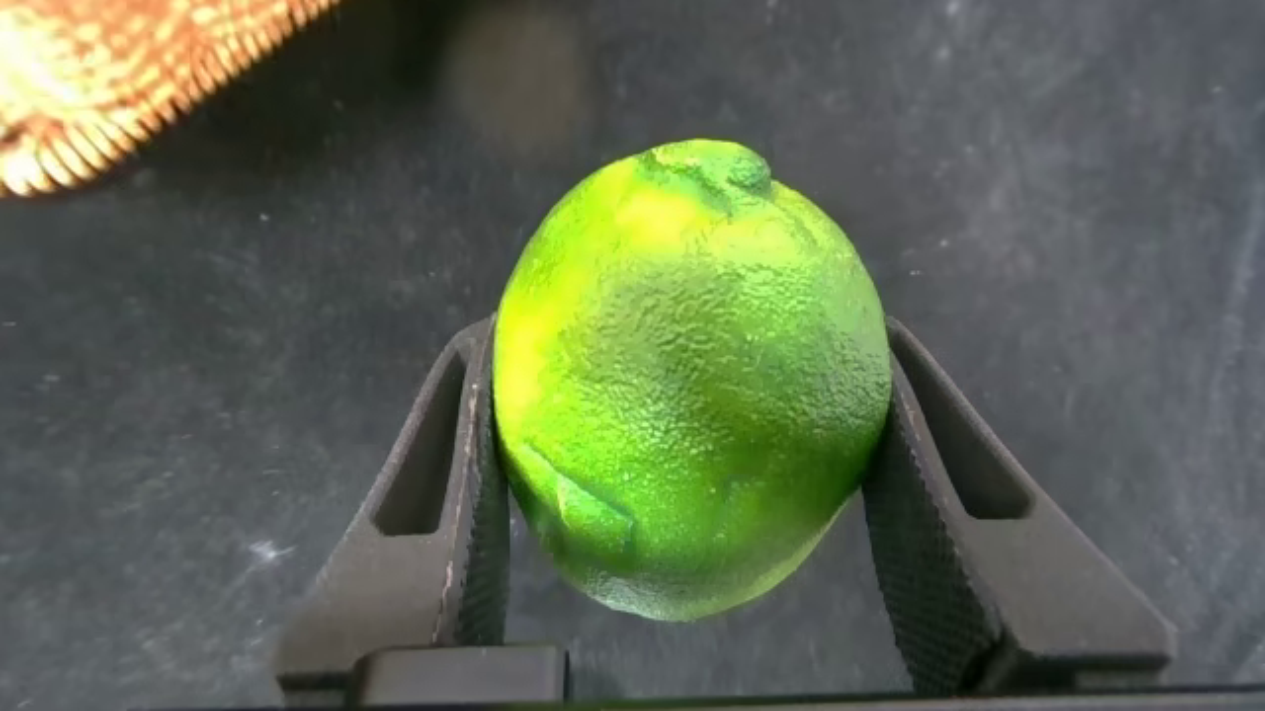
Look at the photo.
Width-wise, the green fruit at <692, 368> comes in at 5.5 cm.
From the lens, the green fruit at <692, 368> is about 7.2 cm away.
